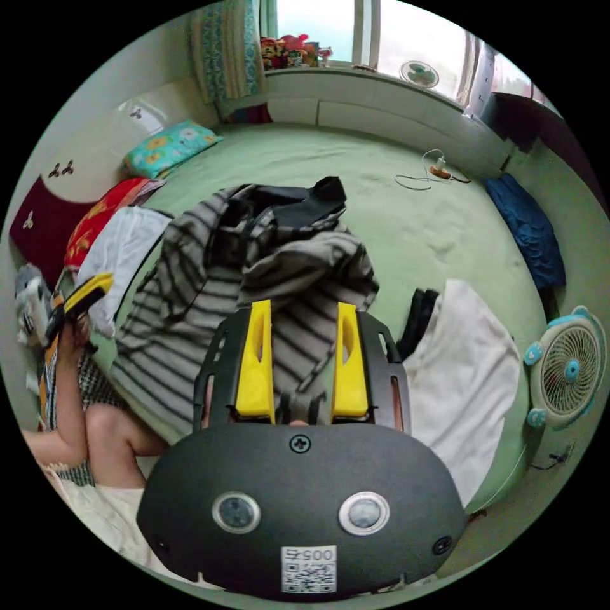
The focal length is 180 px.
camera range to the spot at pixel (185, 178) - 18.8 inches
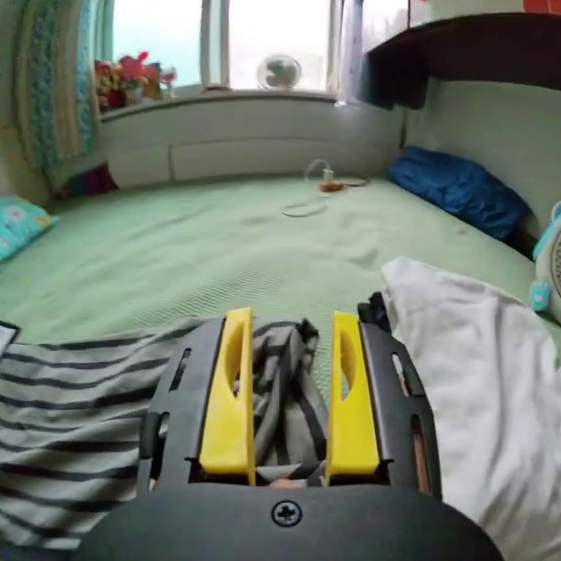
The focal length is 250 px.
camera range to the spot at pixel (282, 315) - 12.9 inches
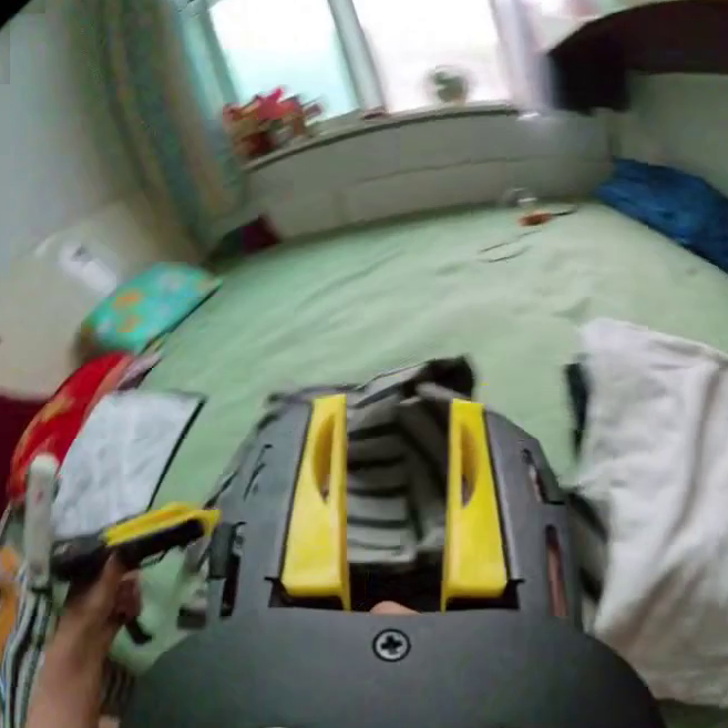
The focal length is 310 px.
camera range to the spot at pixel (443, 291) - 23.0 inches
